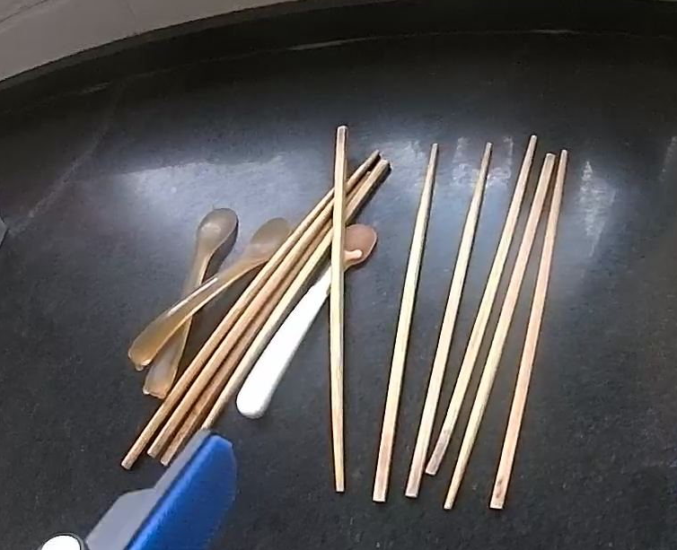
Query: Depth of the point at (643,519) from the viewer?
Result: Its depth is about 24.8 centimetres.
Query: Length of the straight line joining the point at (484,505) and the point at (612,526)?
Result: It's about 7.4 centimetres.
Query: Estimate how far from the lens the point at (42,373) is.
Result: It's roughly 38.6 centimetres from the lens.
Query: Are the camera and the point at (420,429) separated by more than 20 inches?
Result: no
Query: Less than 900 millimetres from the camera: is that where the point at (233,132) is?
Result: yes
